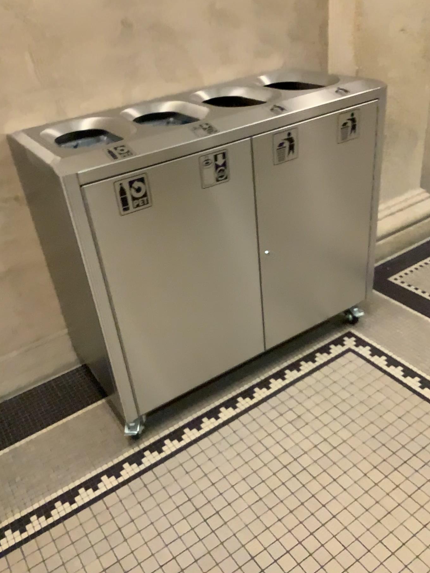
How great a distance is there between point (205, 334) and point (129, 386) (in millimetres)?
312

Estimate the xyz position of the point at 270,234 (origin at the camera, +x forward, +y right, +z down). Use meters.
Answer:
(1.76, 0.19, -0.18)

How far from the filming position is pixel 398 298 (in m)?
2.41

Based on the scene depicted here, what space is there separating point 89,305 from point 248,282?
0.72 metres

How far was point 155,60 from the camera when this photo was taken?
189cm

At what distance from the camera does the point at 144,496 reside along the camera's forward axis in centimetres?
164

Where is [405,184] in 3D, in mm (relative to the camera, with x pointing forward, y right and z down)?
(2713, 1020, -545)

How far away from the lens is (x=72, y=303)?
2.10 metres

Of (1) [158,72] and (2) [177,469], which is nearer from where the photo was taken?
(2) [177,469]

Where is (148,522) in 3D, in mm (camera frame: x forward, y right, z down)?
(1561, -201, 717)

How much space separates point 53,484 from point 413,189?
2233 millimetres

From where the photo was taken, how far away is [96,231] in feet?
4.59

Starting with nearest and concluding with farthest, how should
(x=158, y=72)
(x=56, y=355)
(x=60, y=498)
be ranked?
(x=60, y=498) < (x=158, y=72) < (x=56, y=355)

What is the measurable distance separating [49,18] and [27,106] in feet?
0.94

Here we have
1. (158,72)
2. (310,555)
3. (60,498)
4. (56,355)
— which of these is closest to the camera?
(310,555)

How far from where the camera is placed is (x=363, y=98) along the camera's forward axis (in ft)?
6.12

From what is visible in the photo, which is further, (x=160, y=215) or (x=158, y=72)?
(x=158, y=72)

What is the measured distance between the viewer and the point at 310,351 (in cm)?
216

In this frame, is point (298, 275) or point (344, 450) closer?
point (344, 450)

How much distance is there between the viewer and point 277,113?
5.68 ft

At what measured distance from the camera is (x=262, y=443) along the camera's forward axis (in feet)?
5.82

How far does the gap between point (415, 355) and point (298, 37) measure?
1438mm

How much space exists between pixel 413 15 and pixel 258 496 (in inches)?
84.8
